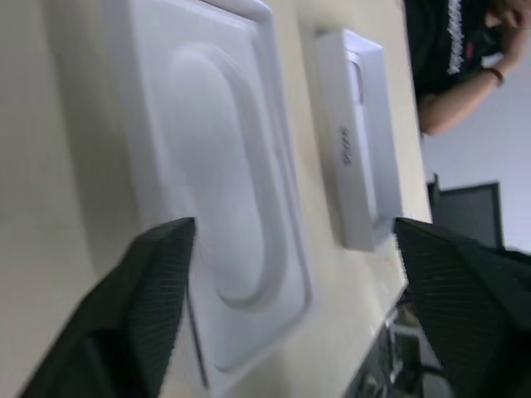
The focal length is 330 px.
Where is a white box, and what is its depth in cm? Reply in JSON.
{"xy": [373, 169], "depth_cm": 32.7}
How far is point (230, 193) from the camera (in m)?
0.164
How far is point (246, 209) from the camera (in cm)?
17.3
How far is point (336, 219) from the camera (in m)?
0.268
